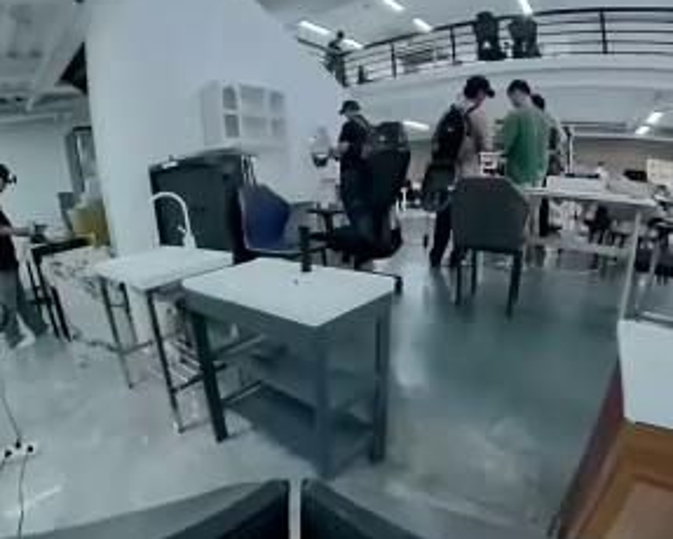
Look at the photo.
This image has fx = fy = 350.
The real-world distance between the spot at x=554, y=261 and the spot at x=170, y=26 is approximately 14.0 feet.
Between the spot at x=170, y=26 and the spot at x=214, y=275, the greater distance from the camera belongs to the spot at x=170, y=26.
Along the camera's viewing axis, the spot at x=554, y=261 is 10.6 feet out.
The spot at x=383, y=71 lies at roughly 21.2 feet from the camera.
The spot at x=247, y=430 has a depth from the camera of 5.1 feet.
